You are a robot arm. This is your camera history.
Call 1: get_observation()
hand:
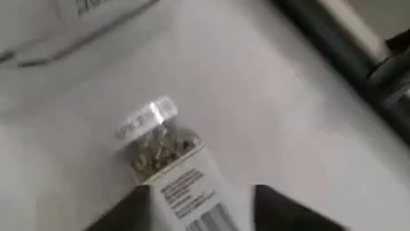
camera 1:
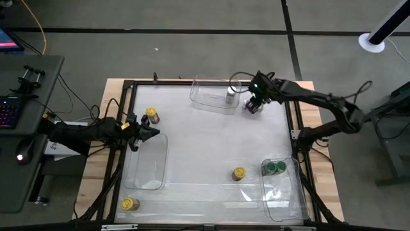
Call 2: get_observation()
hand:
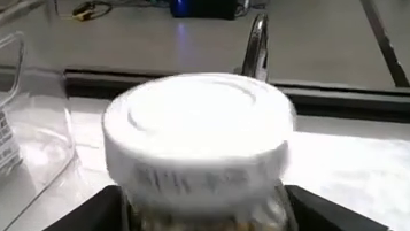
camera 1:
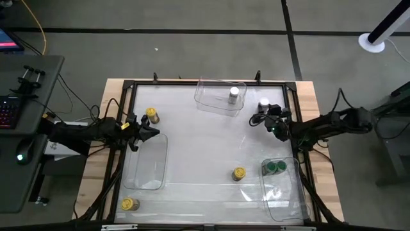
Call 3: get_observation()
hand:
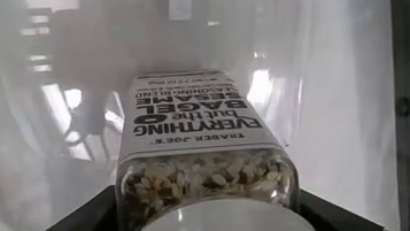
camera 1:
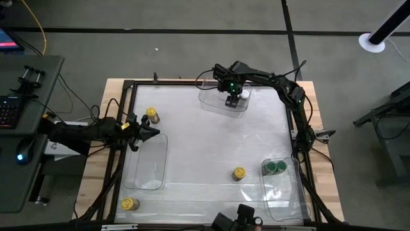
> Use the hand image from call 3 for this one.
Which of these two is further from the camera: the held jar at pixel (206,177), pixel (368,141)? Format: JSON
{"answer": "pixel (368,141)"}
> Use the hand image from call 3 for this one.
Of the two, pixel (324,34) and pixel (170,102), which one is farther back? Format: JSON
{"answer": "pixel (324,34)"}
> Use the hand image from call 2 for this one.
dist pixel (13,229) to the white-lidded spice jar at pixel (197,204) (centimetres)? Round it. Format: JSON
{"answer_cm": 16}
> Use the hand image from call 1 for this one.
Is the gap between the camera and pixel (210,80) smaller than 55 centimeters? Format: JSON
{"answer": true}
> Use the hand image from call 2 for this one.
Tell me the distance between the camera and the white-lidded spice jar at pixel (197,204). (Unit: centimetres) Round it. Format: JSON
{"answer_cm": 8}
